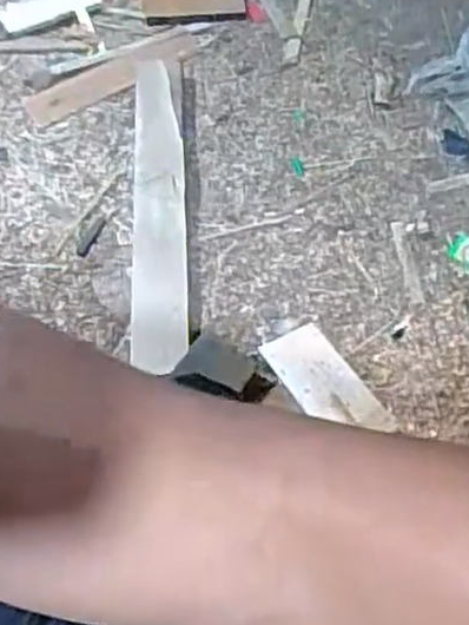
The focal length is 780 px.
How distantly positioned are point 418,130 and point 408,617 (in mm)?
1229

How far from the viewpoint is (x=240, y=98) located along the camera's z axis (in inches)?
55.30

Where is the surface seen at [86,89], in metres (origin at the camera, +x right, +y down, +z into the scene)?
(-0.267, -0.402, 1.374)

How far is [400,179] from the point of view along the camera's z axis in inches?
50.38

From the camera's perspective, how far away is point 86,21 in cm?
150.2

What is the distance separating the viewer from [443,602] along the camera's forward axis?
21.7 centimetres

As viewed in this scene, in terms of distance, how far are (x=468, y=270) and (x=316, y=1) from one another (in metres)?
0.692

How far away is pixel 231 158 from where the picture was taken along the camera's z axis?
1.315 metres

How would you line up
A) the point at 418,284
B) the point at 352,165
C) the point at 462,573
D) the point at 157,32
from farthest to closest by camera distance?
the point at 157,32, the point at 352,165, the point at 418,284, the point at 462,573

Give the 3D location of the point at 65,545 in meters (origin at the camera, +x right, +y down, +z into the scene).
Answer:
(-0.044, 0.059, 0.214)

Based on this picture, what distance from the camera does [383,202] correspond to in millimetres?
1253

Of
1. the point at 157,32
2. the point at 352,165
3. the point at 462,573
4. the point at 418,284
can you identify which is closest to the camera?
the point at 462,573

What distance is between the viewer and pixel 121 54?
143.1 cm

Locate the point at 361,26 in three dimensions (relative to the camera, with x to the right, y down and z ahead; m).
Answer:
(0.257, -0.578, 1.518)

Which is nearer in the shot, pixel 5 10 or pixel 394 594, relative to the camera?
pixel 394 594

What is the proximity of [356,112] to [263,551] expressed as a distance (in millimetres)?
1239

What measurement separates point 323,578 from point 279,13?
1.440 metres

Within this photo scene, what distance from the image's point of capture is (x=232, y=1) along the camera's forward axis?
4.963 ft

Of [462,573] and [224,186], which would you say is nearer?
[462,573]

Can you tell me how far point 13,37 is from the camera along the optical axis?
1.476m

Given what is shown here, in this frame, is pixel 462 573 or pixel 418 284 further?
pixel 418 284

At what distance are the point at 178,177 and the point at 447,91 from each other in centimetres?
53.6

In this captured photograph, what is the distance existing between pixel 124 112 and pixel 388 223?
0.520 meters
